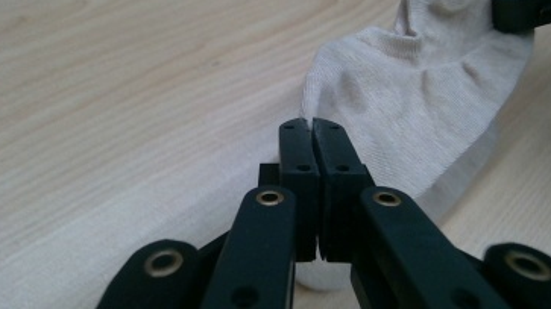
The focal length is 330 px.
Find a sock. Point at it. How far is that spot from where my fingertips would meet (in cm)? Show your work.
Where the fingertips would meet: pixel (304, 149), depth ≈ 11.4 cm
Sock: pixel (413, 84), depth ≈ 17.0 cm
Forward = object depth − fingertip depth = 17.0 − 11.4 = 5.6 cm
Right of the fingertips ≈ 6.1 cm
Down from the fingertips ≈ -3.0 cm
Straight-line distance = √(forward² + right² + down²) = √(5.6² + 6.1² + (-3.0)²) = 8.8 cm
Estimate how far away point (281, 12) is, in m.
0.271
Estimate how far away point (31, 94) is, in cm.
19.9
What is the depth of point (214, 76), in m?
0.222
